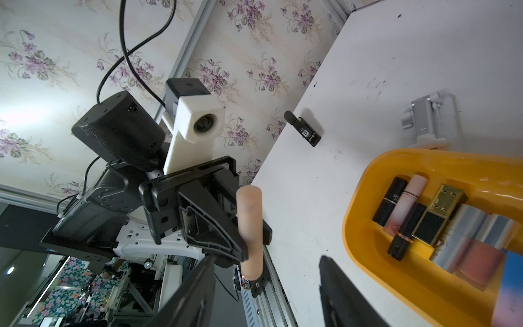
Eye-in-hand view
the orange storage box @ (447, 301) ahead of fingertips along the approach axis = 61 millimetres.
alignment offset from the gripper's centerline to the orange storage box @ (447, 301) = Right 211 millimetres / down 139 millimetres.
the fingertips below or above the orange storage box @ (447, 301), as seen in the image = Above.
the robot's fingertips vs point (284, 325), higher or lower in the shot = Higher.
